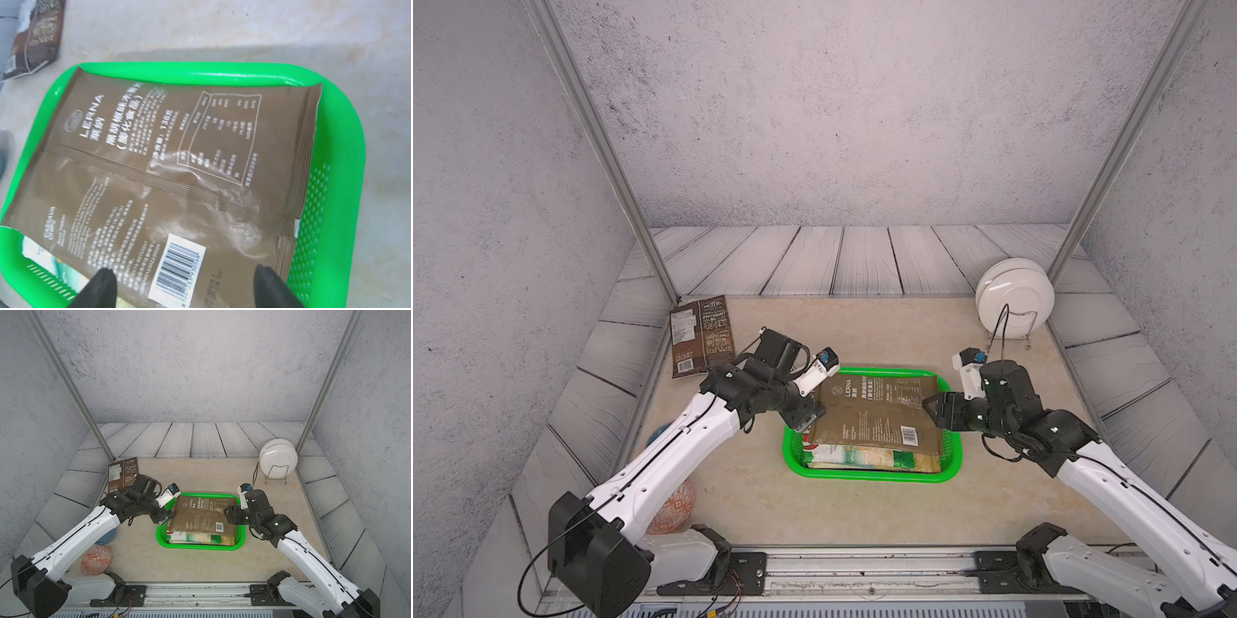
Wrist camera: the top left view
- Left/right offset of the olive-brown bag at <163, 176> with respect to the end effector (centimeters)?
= left by 2.1
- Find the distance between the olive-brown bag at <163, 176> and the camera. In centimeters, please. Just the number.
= 20.5
